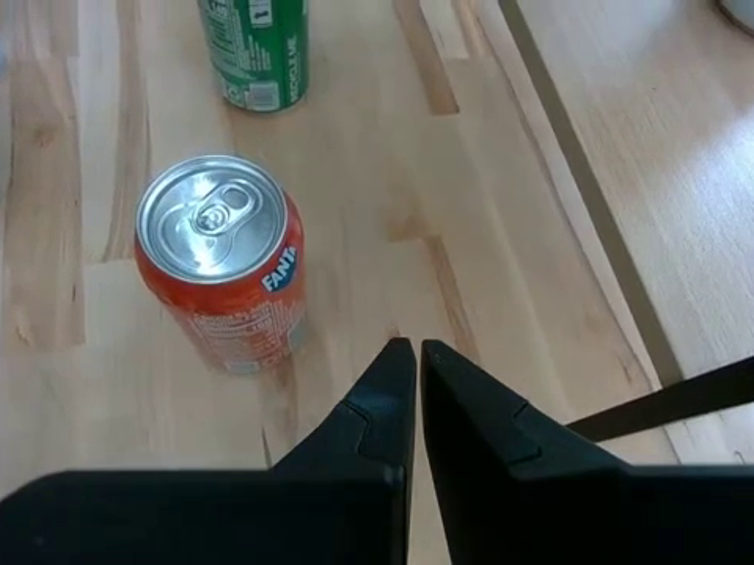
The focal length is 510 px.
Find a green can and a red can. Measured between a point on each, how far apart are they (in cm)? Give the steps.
Green can: at (258, 29), depth ≈ 28.6 cm
Red can: at (219, 222), depth ≈ 18.9 cm
Gap in the image plane ≈ 12.0 cm
Depth gap = 28.6 - 18.9 = 9.7 cm
Distance = √(gap in the image plane² + depth gap²) = √(12.0² + 9.7²) = 15.4 cm
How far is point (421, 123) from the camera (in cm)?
37.1
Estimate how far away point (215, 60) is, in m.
0.319
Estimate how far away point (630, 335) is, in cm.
32.3
